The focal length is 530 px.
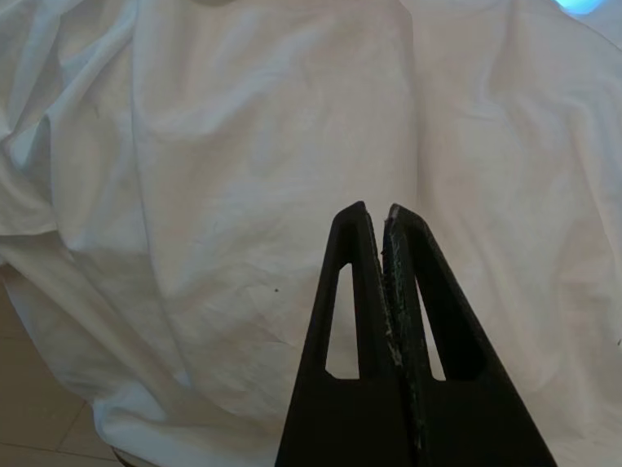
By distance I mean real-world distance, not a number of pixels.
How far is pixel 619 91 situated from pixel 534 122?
67 mm

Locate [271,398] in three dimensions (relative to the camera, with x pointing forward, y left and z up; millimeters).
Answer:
(297, 22, -93)

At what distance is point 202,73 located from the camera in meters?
0.267

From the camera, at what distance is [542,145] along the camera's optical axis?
319mm

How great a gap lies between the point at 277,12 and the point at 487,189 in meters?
0.154

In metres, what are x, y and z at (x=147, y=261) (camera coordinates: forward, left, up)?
(0.291, 0.088, -0.015)

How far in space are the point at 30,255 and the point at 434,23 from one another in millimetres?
328

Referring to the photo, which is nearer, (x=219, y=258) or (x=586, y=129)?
(x=219, y=258)

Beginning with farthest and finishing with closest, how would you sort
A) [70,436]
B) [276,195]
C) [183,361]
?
1. [70,436]
2. [183,361]
3. [276,195]

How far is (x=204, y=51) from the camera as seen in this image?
27.3 centimetres

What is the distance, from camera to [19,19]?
0.977 ft

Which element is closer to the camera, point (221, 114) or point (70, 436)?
point (221, 114)

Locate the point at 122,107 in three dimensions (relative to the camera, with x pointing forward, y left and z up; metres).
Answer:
(0.277, 0.096, 0.064)

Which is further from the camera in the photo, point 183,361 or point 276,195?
point 183,361

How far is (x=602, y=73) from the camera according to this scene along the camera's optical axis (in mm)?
353

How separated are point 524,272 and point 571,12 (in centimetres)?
27.0

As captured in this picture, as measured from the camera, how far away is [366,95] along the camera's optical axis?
0.933 feet

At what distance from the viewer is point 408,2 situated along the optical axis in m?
0.434

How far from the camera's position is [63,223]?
290mm

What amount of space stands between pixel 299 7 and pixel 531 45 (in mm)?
196

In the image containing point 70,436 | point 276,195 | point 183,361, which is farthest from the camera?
point 70,436

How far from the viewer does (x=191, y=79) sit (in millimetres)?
266

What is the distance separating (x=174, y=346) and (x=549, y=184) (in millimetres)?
239
